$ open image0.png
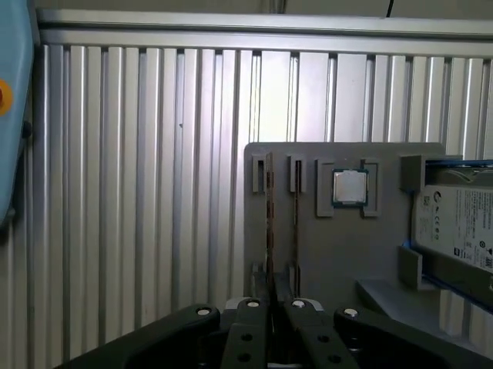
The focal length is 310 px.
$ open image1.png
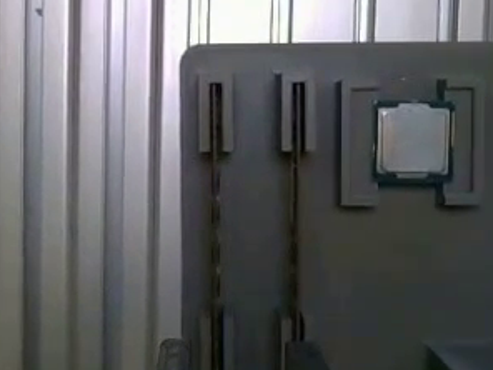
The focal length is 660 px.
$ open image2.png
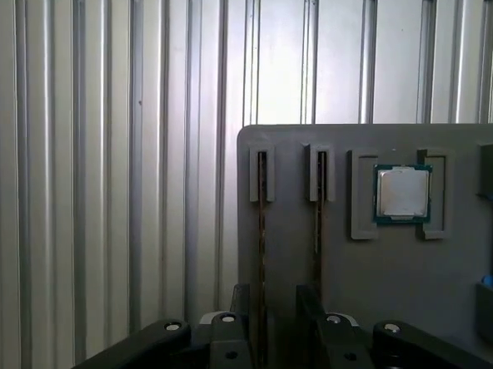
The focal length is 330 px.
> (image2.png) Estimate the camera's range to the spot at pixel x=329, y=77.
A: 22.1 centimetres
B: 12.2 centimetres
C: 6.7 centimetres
A: 22.1 centimetres
